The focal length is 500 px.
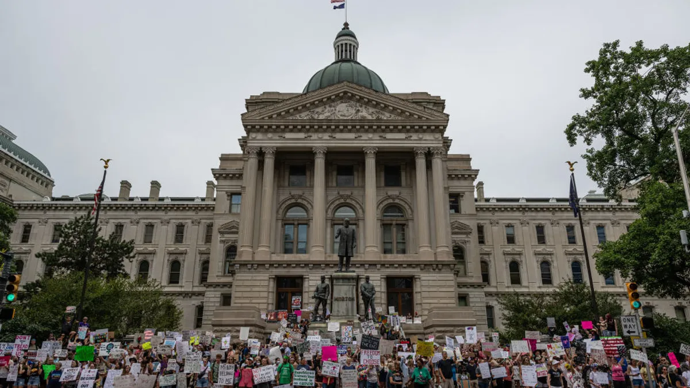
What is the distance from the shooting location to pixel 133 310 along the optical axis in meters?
39.4

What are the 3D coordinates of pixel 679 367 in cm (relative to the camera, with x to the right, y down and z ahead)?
(1193, 617, 1781)

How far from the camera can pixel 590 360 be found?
1634 cm

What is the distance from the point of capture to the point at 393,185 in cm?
4525

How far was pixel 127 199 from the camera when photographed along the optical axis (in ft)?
200

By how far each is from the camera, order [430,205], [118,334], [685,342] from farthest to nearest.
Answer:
[430,205]
[118,334]
[685,342]

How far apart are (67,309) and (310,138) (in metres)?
23.7

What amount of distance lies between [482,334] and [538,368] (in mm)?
7529

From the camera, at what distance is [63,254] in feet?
137

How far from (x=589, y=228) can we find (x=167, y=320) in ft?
154

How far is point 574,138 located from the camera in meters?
33.3

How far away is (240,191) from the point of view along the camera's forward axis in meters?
50.8

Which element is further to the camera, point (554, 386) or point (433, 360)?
point (433, 360)

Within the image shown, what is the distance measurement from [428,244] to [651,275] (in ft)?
52.9

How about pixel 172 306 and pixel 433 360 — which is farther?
pixel 172 306

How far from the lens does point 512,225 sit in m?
58.3

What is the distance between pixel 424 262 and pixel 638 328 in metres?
24.1

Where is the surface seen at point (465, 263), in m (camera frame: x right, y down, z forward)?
(11.92, 6.88, 49.41)

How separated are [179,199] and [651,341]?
187 feet

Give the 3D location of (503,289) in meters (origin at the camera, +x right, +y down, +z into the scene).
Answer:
(17.57, 10.55, 55.19)

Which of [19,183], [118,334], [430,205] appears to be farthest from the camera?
[19,183]

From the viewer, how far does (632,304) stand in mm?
15562

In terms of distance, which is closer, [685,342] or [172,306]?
[685,342]
